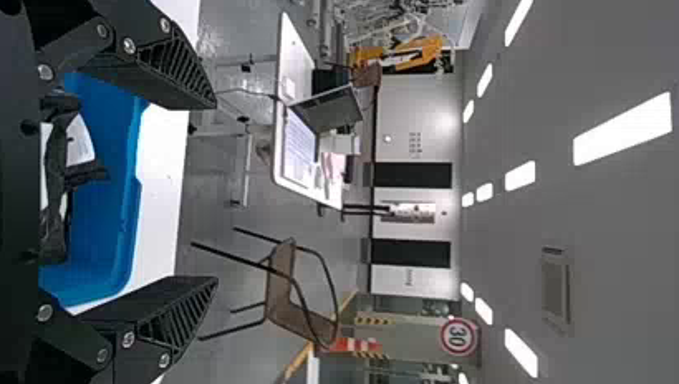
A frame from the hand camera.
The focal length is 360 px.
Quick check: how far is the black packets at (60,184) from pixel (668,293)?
around 3.06 metres
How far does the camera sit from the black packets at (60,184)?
around 0.28 metres
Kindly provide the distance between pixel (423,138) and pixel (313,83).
around 7.49 metres
